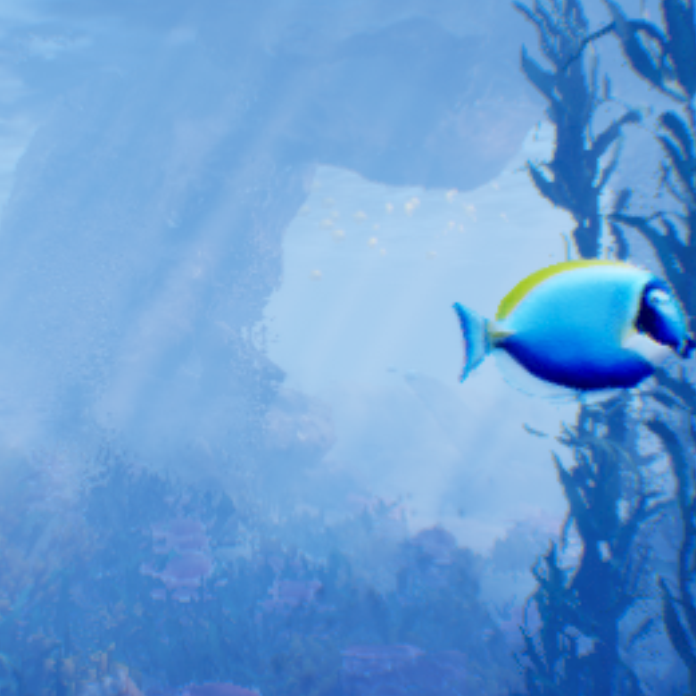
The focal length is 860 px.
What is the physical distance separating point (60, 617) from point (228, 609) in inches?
97.4

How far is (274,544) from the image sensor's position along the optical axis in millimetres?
16323

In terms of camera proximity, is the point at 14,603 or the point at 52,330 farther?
the point at 52,330

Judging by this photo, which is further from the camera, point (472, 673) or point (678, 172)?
point (472, 673)

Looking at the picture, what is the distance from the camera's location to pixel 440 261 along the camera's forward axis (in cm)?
7222

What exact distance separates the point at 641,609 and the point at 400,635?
3849mm

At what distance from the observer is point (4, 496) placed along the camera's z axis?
1346 cm

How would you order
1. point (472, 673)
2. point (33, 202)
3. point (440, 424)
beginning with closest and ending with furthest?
1. point (472, 673)
2. point (33, 202)
3. point (440, 424)

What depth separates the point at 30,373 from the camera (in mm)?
25627

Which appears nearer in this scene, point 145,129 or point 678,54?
point 678,54

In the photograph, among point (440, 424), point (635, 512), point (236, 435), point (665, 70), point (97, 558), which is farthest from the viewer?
point (440, 424)

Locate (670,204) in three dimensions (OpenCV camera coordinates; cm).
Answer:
(635, -299, 1886)

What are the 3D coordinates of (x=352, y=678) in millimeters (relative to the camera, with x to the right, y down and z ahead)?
(-56, 4354, 11756)

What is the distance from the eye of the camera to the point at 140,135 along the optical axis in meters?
24.1

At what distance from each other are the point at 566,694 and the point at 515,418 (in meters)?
31.5

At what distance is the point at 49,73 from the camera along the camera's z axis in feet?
78.6

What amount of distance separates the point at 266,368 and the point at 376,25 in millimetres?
9460

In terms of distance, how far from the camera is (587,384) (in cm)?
249

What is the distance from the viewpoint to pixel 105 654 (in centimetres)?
1067

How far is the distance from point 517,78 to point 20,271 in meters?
16.4

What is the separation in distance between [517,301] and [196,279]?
2251cm

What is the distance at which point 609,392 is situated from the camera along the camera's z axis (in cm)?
251

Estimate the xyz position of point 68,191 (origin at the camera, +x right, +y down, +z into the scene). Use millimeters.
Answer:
(-8801, -4919, 25436)
